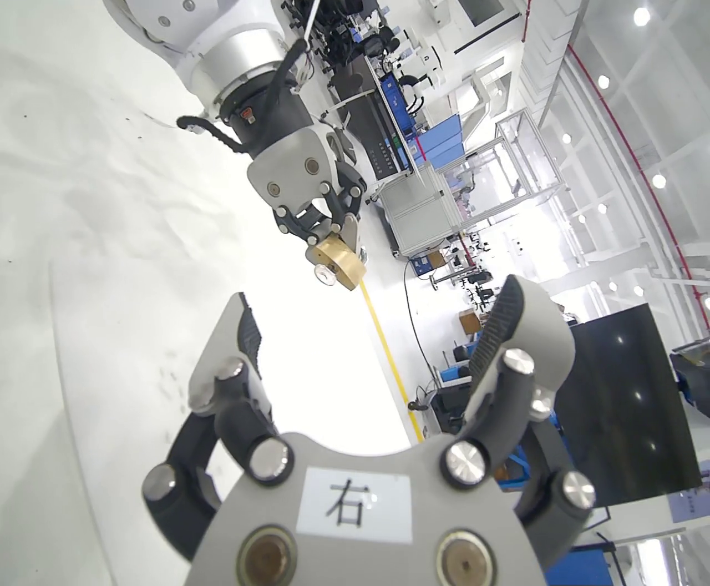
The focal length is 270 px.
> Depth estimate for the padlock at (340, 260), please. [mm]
247 millimetres
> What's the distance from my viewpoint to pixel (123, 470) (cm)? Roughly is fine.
18 centimetres
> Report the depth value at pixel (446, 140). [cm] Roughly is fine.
544 centimetres
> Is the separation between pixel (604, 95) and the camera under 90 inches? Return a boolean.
false
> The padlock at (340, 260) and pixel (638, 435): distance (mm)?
2533 millimetres
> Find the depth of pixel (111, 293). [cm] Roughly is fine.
21 centimetres
